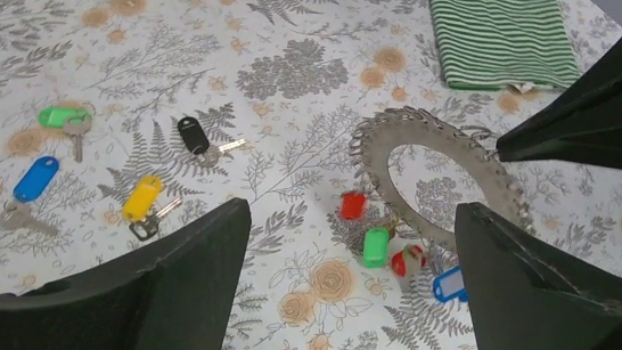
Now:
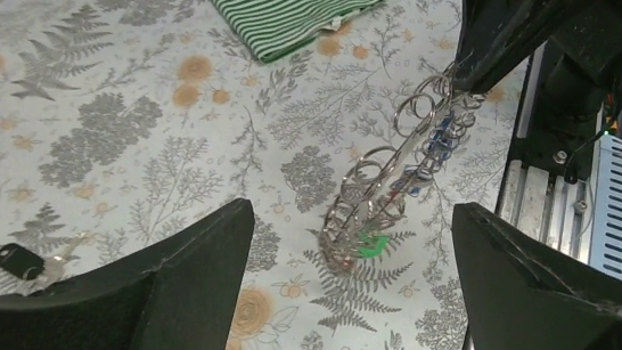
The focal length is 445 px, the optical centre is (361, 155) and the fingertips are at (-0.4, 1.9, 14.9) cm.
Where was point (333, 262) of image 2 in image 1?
[418, 286]
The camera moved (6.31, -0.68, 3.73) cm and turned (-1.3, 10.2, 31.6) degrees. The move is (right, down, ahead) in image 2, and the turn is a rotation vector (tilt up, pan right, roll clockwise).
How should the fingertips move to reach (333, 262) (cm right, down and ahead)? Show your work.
Match in image 1: (418, 286)
Lens distortion: small
With the camera's turn undone = (418, 286) rotated by (1.3, -10.2, -31.6) degrees = (398, 246)
Disparity in x = 398 - 333 = 65 px
Pixels from centre = 398 - 361 = 37 px
Depth = (focal length * move right - pixels from centre * move ahead) / disparity = (445 * 6.31 - 37 * 3.73) / 65 = (2807.95 - 138.01) / 65 = 2669.94 / 65 = 41.1 cm
Right of the camera = (x - centre x) * depth / focal length = (333 - 361) * 41.1 / 445 = -2.6 cm
Down from the camera = (y - centre y) * depth / focal length = (262 - 155) * 41.1 / 445 = 9.9 cm
Offset = (right, down, depth) - fingertips = (-2.6, 9.9, 41.1) - (-0.4, 1.9, 14.9) = (-2.2, 8.0, 26.2) cm
If I closed now, would that point be between the fingertips? no
